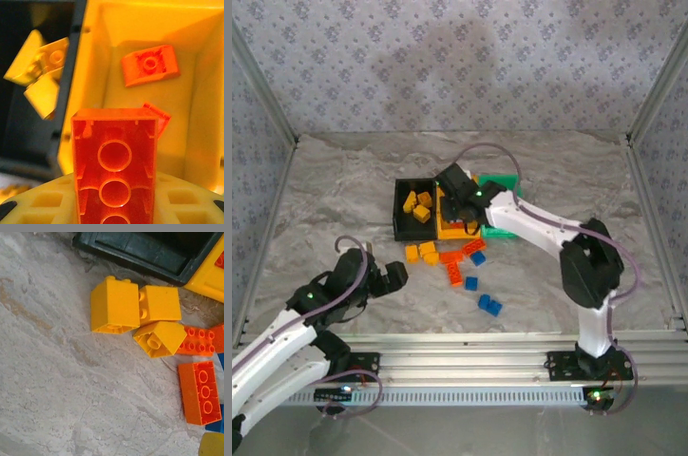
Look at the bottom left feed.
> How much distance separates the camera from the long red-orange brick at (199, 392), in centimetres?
Estimated at 23.0 centimetres.
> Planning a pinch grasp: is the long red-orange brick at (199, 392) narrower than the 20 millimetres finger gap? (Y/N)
N
